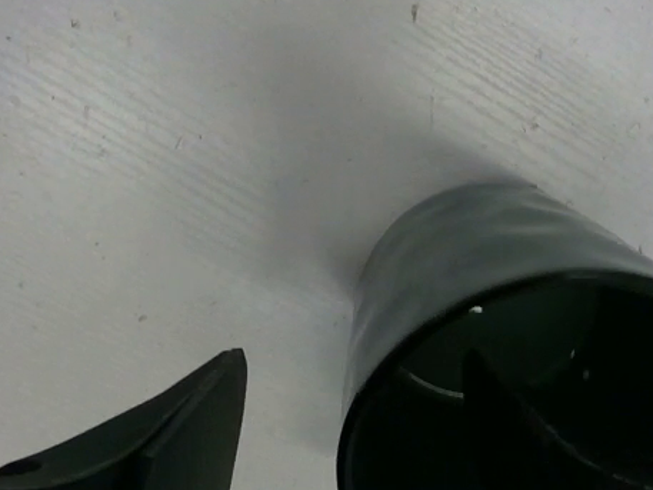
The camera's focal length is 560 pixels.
Taking depth into account, the spot at <429, 453> and the spot at <322, 242> are 8 cm apart.
The depth at the spot at <322, 242> is 19 cm.
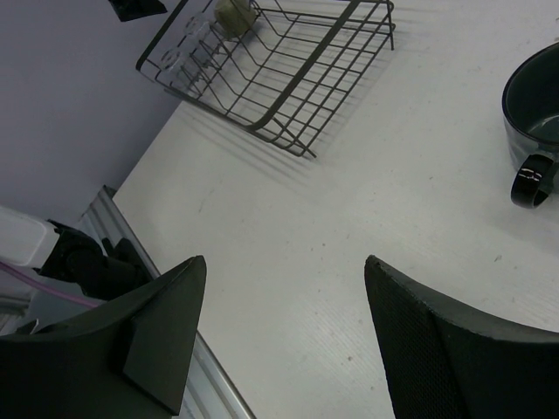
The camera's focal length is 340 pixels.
Taking depth into account, the rack at pixel <289, 87> and the dark mug at pixel <533, 114> are 22 cm apart.
The depth at the spot at <97, 166> is 70 cm.
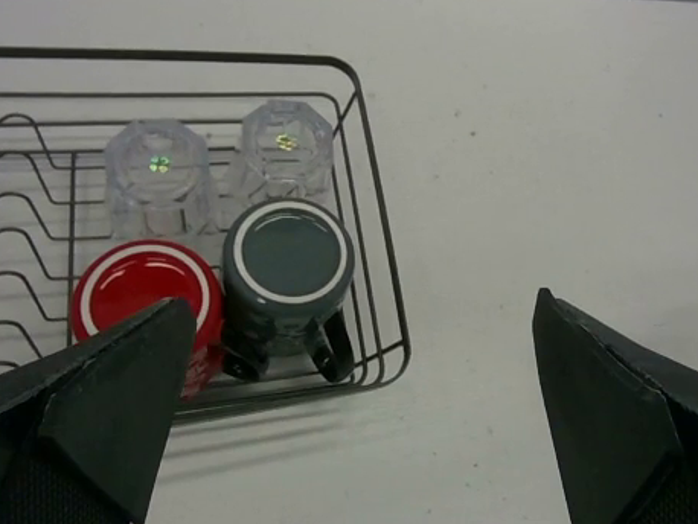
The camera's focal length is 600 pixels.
Taking depth into account, the dish rack at pixel <197, 55> and the dark grey-green mug at pixel <288, 255> are 16 cm apart.
The depth at the dark grey-green mug at pixel <288, 255> is 37 cm.
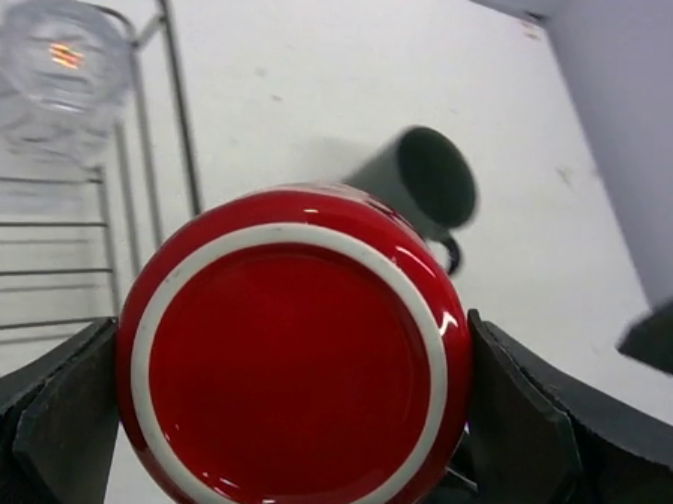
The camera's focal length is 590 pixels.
Taking depth into account, the spot at <379, 224> and the dark grey-green mug at pixel <419, 179> are 41 cm apart.
The depth at the dark grey-green mug at pixel <419, 179> is 52 cm.
